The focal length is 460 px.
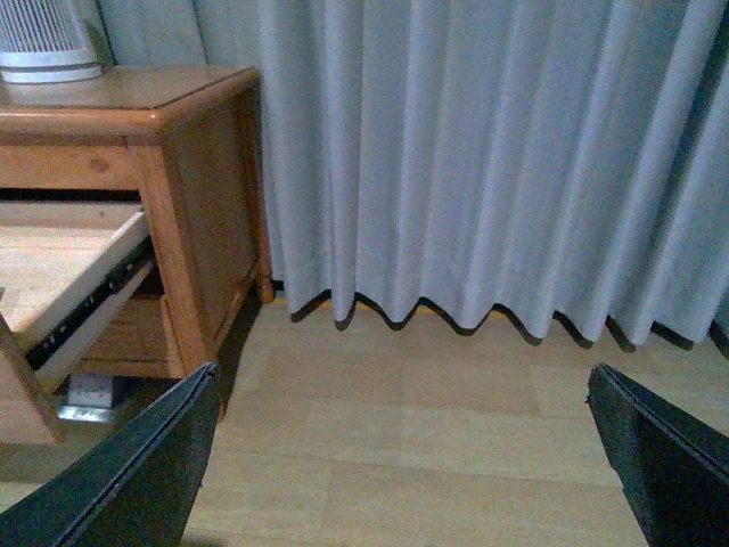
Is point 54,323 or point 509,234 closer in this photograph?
point 54,323

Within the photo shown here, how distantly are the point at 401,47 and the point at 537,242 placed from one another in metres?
0.423

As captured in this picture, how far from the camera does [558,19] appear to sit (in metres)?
0.646

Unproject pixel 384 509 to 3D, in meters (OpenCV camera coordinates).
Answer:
(0.028, 0.327, 0.639)

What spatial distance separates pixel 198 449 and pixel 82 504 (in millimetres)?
29

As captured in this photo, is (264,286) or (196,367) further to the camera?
(264,286)

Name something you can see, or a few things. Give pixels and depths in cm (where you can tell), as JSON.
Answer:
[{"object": "curtain", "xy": [478, 160], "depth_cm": 79.0}, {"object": "nightstand", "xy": [194, 172]}]

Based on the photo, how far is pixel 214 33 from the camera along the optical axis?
2.432ft

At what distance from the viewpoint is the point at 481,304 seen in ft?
2.996

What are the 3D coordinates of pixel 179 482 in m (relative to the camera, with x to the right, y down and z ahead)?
(-0.034, 0.038, 0.083)

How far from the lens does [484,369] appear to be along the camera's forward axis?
0.891m

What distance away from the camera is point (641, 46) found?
661 millimetres

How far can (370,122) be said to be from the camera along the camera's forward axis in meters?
0.789

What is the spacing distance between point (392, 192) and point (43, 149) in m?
0.541

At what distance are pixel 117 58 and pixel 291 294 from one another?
53.7 centimetres

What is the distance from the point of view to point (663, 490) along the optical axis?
7.9 centimetres

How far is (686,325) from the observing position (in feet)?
2.928

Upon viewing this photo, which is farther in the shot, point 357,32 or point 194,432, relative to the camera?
point 357,32
